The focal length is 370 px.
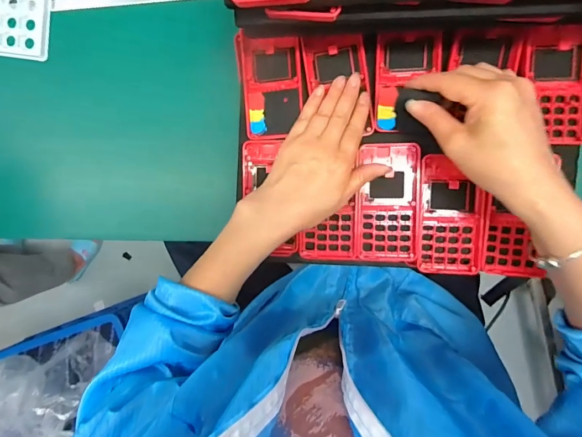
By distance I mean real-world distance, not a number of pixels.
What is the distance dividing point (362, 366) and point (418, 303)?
0.21 meters

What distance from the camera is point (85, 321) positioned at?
1.19 meters

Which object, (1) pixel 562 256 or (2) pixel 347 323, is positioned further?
(2) pixel 347 323

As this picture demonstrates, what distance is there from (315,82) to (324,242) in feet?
0.57

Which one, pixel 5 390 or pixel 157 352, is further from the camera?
pixel 5 390

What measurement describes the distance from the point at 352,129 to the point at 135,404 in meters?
0.32

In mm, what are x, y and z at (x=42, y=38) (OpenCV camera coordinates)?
(-329, -238, 466)

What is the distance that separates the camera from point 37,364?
3.652ft

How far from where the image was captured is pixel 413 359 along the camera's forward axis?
0.40 metres

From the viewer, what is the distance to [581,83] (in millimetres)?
376

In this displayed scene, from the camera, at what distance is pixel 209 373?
0.33 metres

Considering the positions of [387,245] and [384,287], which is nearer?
[387,245]

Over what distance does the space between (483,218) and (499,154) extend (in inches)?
4.36

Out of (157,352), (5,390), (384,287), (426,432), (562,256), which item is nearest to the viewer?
(426,432)

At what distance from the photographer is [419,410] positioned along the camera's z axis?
0.29m

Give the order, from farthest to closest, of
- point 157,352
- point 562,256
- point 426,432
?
point 157,352, point 562,256, point 426,432

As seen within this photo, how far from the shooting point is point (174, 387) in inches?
12.38

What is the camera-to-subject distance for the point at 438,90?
323mm

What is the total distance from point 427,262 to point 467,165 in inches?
5.04

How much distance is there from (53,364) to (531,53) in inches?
53.55

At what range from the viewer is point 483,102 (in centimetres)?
29.0

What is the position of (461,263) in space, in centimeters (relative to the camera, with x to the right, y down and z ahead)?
(18.2, 4.8, 40.3)

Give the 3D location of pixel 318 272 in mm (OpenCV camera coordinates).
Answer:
(39, 78, 526)
